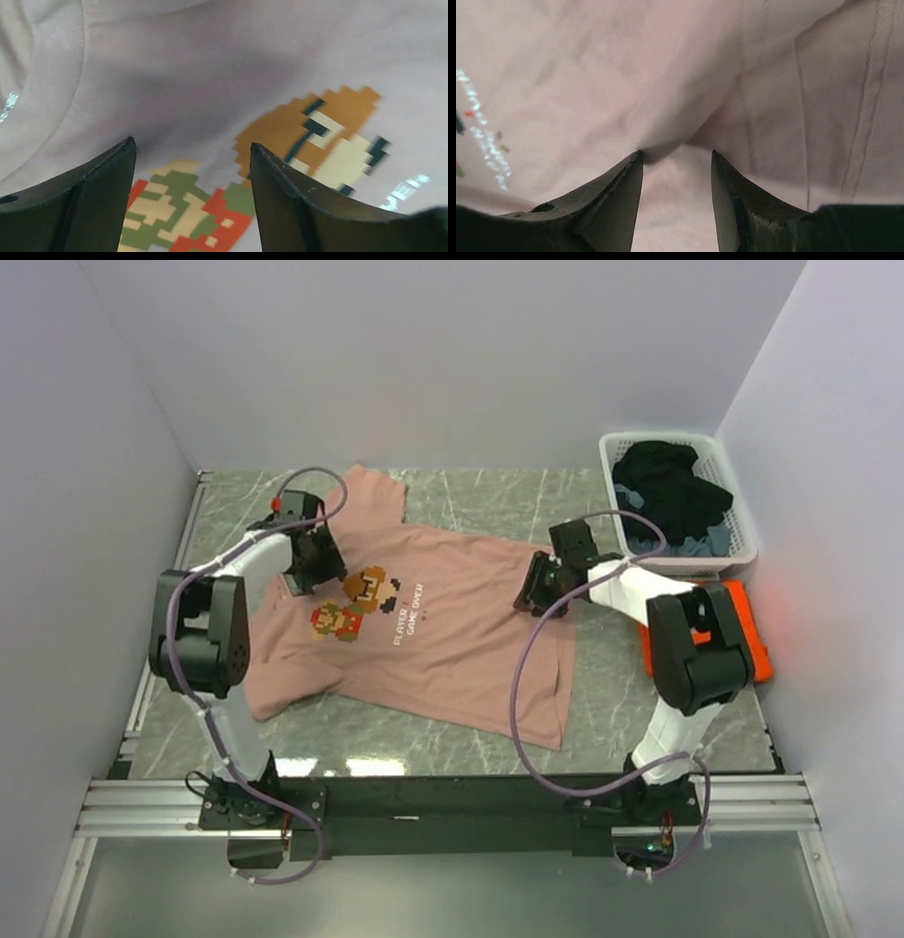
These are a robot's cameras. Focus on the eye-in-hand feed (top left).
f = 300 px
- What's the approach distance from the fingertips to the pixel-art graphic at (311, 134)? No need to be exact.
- About 3 cm.
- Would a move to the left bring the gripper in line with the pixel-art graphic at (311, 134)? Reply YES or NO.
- NO.
